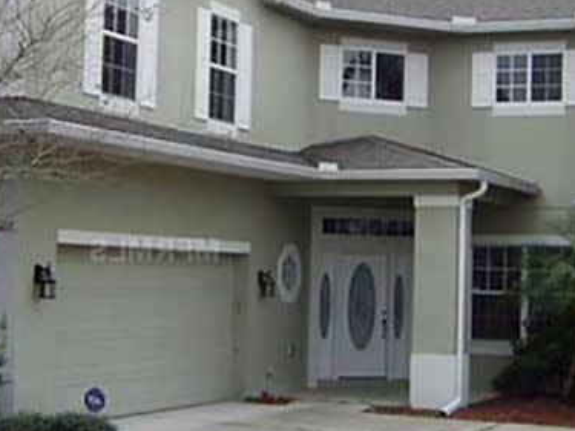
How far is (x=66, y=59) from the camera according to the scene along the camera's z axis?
14.3 meters

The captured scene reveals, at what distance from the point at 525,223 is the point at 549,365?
2515mm

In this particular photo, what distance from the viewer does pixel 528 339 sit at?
1882cm

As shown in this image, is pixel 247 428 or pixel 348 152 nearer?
pixel 247 428

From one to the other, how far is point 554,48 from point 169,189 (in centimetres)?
707

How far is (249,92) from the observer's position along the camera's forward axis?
1828cm

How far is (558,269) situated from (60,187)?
705cm

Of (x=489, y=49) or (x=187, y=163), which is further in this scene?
(x=489, y=49)

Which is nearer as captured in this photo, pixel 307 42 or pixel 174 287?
pixel 174 287

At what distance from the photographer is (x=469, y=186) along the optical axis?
679 inches

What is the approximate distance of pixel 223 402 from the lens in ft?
58.0

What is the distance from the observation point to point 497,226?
2018 cm

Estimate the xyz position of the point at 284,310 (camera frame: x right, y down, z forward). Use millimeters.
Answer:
(-44, 1408, 19200)

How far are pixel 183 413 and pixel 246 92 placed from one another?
4.67 metres

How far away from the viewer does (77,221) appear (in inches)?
575

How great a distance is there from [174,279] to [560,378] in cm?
599

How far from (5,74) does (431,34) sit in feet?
32.3

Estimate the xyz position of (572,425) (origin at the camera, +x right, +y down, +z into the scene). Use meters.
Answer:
(3.63, 2.67, 16.30)

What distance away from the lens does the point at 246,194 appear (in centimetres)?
1798

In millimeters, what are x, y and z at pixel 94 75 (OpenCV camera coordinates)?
(-2203, -1592, 14984)

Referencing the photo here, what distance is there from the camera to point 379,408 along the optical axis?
17343 millimetres
